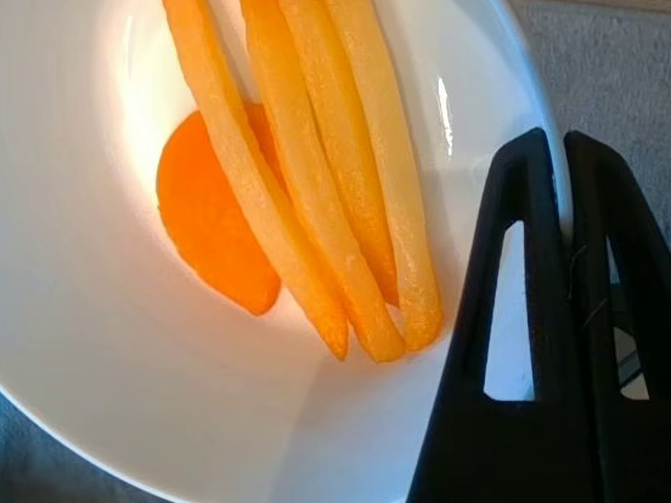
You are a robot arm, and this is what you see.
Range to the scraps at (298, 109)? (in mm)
145 mm.
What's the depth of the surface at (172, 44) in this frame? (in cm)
16.4 cm.
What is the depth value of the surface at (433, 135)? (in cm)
15.0 cm.
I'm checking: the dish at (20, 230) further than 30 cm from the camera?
No.
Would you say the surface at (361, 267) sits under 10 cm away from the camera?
No.
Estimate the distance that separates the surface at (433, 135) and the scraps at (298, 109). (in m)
0.026 m.
